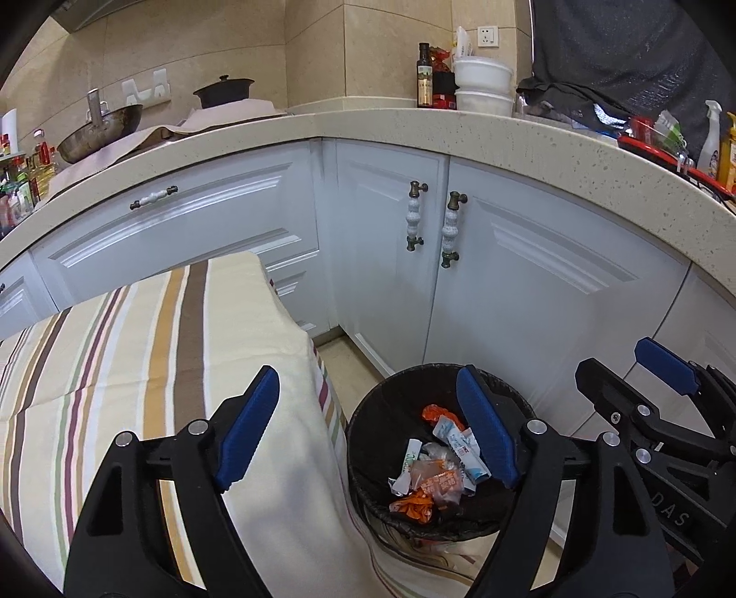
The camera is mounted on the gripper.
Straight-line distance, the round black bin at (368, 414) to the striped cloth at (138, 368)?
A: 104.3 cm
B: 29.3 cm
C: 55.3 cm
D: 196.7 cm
B
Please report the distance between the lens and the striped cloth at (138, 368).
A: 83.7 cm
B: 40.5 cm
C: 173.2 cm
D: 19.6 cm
D
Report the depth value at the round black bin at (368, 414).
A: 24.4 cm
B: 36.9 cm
B
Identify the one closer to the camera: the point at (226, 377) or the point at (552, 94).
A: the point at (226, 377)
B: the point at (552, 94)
A
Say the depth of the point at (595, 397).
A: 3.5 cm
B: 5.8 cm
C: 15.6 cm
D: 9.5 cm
D
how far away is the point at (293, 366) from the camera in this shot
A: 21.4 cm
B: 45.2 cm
A
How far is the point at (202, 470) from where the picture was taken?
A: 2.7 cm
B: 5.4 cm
B
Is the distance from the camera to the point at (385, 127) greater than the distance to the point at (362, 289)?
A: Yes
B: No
B
